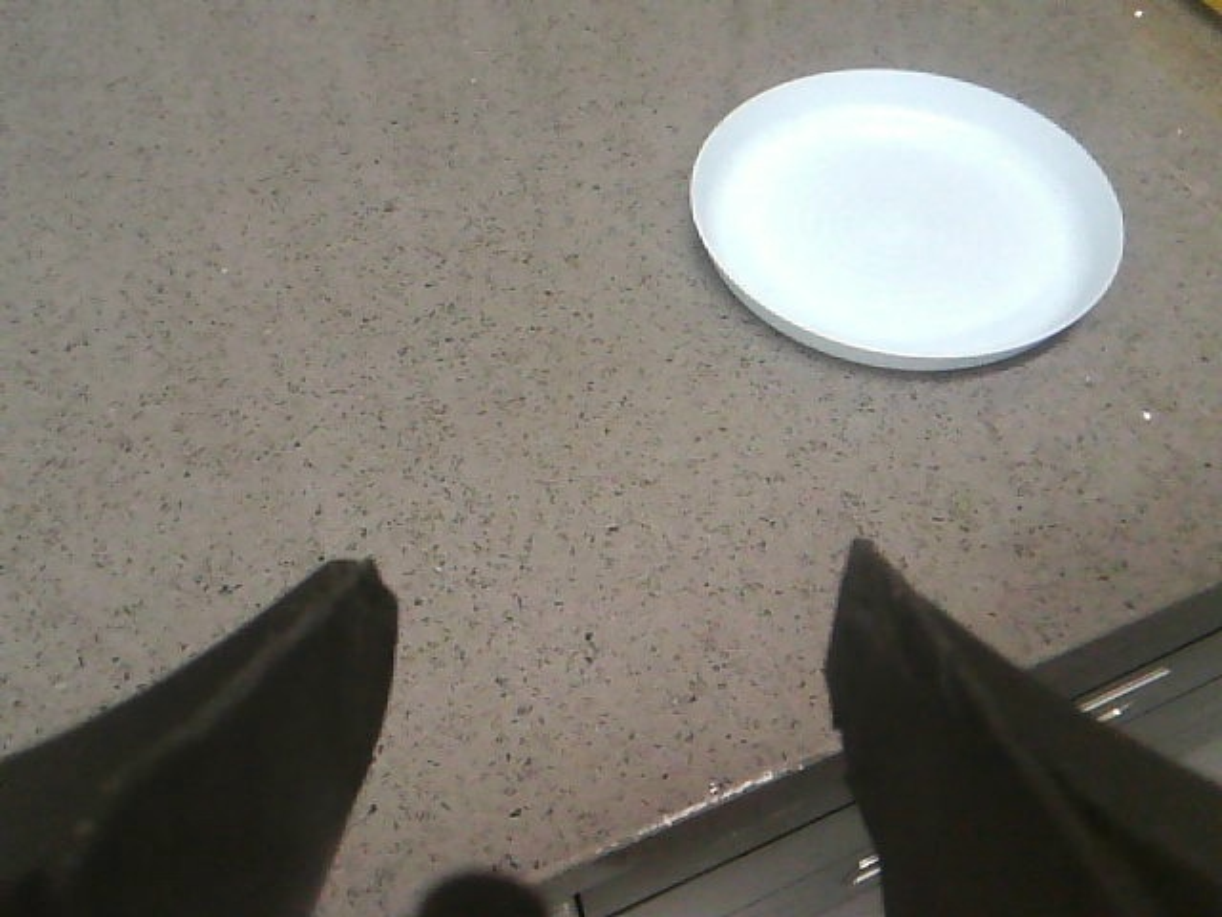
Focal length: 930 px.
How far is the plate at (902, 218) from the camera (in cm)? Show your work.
Actual size ≈ 18.3 cm
Opposite edges: (691, 198), (1121, 241)
Size in pixels = sqrt((1121 - 691)^2 + (241 - 198)^2) = 432 px
Distance = focal length * actual size / size in pixels = 930 * 18.3 / 432 = 39.4 cm
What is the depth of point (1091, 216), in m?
0.413
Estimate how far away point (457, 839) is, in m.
0.278
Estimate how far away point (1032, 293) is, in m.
0.398
